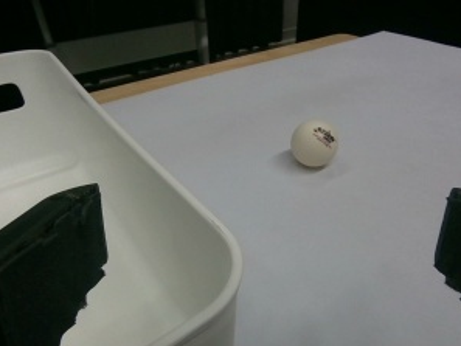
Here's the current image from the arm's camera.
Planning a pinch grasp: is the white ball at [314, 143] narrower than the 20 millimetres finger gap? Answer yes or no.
No.
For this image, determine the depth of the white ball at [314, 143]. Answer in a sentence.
It's 271 millimetres away.
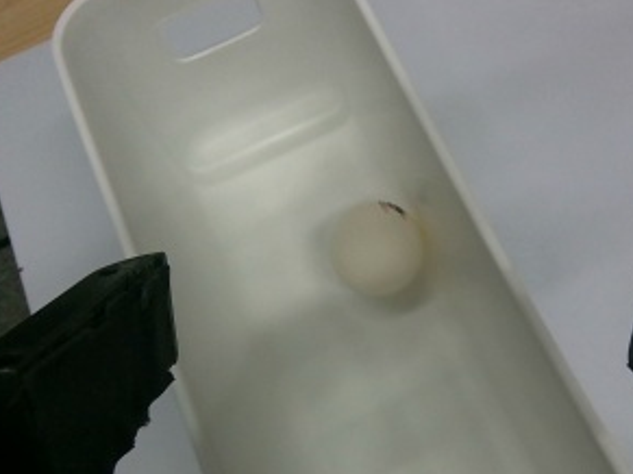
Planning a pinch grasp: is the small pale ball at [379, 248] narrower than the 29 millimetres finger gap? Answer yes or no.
No.
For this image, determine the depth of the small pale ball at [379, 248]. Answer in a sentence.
It's 219 millimetres away.
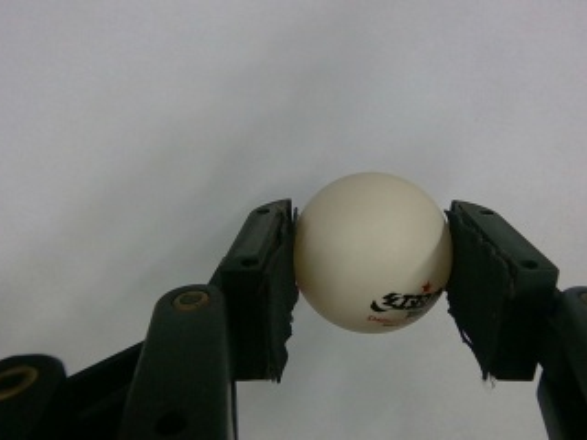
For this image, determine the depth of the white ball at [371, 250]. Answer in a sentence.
It's 77 millimetres away.
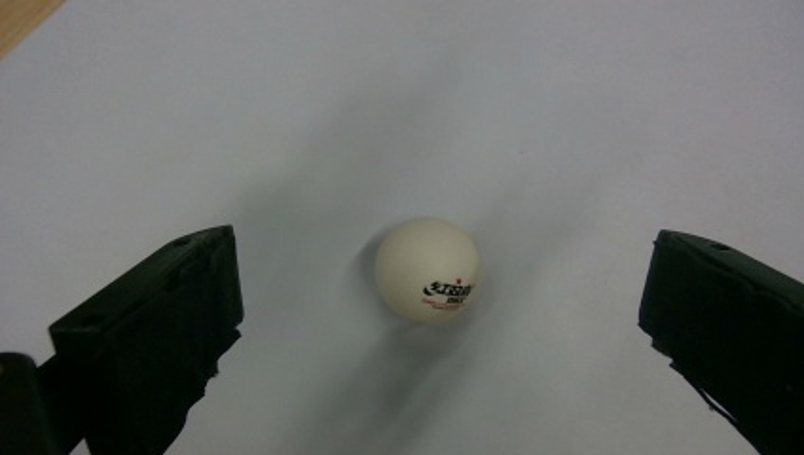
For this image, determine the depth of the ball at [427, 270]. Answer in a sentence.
It's 141 millimetres away.
